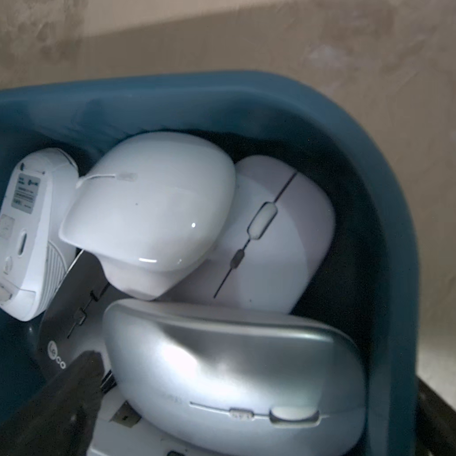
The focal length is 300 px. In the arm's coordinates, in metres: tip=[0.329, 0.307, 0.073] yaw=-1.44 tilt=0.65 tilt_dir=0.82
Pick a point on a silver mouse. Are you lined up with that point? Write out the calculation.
Silver mouse: at (238, 376)
Going straight down, the gripper lands at: (237, 372)
Gap right in the image ≈ 0.000 m
Gap up in the image ≈ -0.002 m
Image right, in the arm's axes = (cos(yaw), sin(yaw)) = (cos(-1.44), sin(-1.44)) = (0.130, -0.991)
Image up, in the arm's axes = (-sin(yaw), cos(yaw)) = (0.991, 0.130)
Move = gap right × image right + gap up × image up = 0.000 × (0.130, -0.991) + (-0.002) × (0.991, 0.130) = (-0.002, 0.000) m
New position = tip + move = (0.329, 0.307) + (-0.002, 0.000) = (0.327, 0.307) m
Length of the move = √((-0.002)² + 0.000²) = 0.002 m
Lined up (within 0.02 m)? 0.002 < 0.02, so yes
